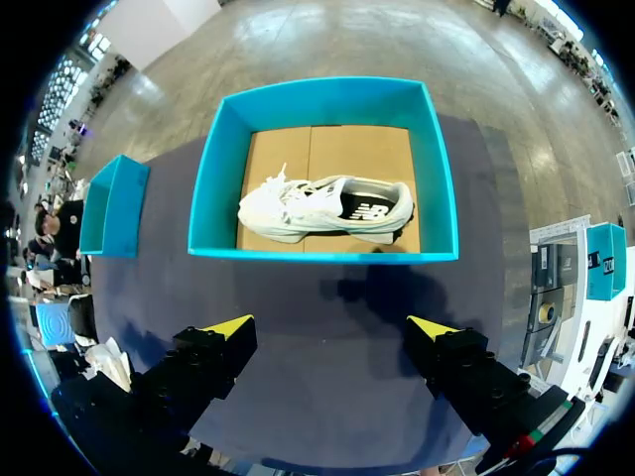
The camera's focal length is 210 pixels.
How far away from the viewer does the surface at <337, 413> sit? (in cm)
Maybe 33.9cm.
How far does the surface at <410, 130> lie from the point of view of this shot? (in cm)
36.4cm, roughly.
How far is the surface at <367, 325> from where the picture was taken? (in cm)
35.6cm.
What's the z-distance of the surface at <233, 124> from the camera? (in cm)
I'd say 33.4cm.
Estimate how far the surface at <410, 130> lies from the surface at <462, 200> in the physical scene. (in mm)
approx 181mm
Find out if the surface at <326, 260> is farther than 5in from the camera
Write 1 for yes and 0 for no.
1
